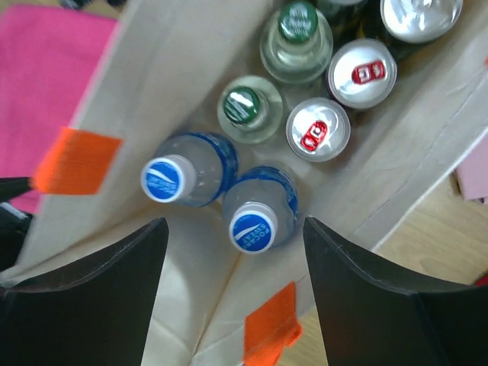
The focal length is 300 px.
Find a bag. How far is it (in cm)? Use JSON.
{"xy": [175, 52], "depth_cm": 17.8}
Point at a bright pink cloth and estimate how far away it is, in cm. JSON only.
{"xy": [51, 46], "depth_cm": 37.5}
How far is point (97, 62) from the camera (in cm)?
37.1
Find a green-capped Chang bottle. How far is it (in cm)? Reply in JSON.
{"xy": [297, 37], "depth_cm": 20.3}
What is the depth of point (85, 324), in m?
0.073
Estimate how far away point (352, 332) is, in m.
0.082
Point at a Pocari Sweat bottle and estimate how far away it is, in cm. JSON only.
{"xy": [194, 168], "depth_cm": 20.8}
